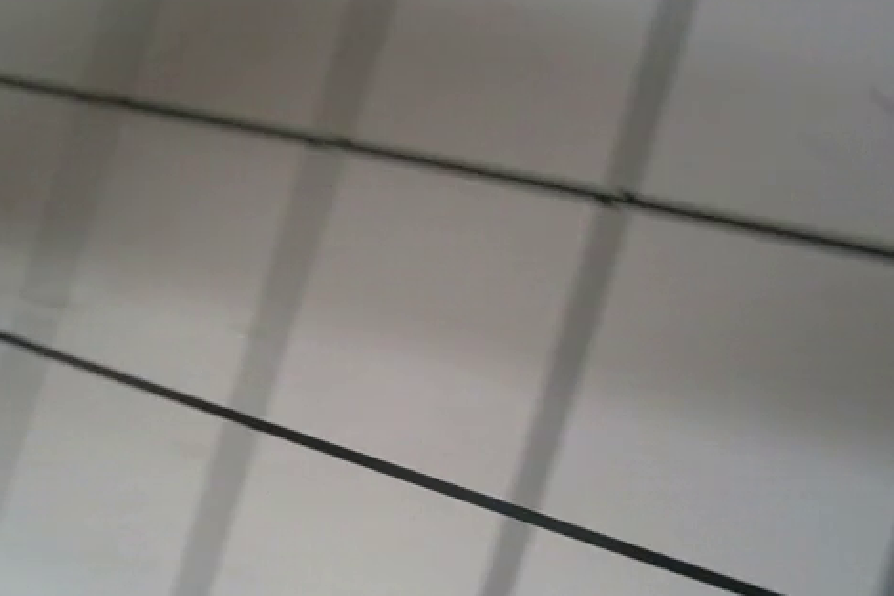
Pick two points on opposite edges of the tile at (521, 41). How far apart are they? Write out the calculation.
Real size ≈ 8.3 cm
Endpoints: (395, 16), (637, 64)
Apparent size = √((637 − 395)² + (64 − 16)²) = 247 px
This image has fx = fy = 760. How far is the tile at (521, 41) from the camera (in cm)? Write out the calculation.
Distance = focal length × real size / apparent size = 760 × 8.3 / 247 = 25.5 cm
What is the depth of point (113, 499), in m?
0.274
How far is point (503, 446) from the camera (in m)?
0.233
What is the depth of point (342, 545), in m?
0.246
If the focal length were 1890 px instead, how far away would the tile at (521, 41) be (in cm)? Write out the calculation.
Distance = focal length × real size / apparent size = 1890 × 8.3 / 247 = 63.5 cm
